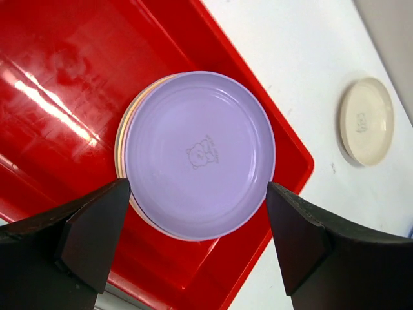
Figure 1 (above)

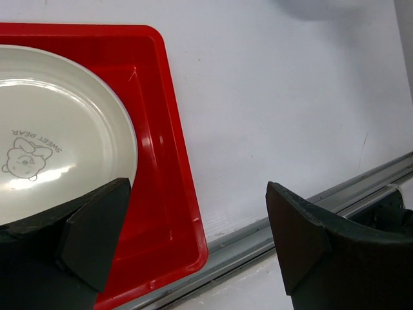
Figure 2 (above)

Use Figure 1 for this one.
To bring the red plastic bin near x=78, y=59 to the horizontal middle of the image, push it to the right.
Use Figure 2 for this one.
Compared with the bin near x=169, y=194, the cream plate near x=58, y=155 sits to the left in the photo.
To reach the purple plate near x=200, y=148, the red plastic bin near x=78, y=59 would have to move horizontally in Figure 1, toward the right.
